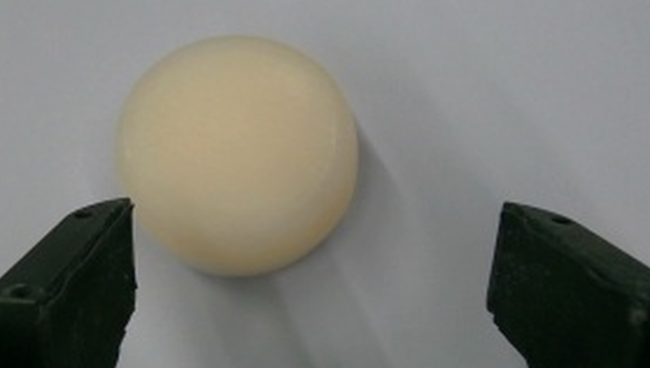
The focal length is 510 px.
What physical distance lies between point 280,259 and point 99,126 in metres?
0.082

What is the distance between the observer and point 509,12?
7.56 inches

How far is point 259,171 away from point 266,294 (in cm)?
4.0

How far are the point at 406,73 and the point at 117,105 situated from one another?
101 mm

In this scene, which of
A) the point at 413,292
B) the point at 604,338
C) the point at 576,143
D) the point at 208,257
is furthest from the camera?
the point at 576,143

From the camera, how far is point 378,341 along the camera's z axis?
145 mm

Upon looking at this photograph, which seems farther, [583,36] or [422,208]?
[583,36]

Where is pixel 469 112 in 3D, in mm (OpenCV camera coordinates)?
(47, -23, 175)

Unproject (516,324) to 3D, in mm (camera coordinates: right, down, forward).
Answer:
(33, 25, 92)

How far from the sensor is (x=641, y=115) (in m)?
0.178

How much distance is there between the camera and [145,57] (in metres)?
0.177

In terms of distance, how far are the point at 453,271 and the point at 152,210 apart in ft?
0.289

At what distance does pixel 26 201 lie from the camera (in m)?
0.153

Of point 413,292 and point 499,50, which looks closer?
point 413,292

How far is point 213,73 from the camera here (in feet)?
0.448

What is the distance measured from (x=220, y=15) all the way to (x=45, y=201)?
0.091m

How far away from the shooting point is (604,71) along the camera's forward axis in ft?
0.604

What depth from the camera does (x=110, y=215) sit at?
0.082 meters

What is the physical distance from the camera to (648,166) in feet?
0.561

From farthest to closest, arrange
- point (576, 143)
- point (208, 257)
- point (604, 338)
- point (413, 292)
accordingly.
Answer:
point (576, 143), point (413, 292), point (208, 257), point (604, 338)

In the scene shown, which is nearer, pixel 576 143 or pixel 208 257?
pixel 208 257

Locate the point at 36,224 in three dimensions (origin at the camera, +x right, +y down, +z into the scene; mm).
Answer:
(-92, 13, 150)

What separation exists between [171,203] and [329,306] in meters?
0.055
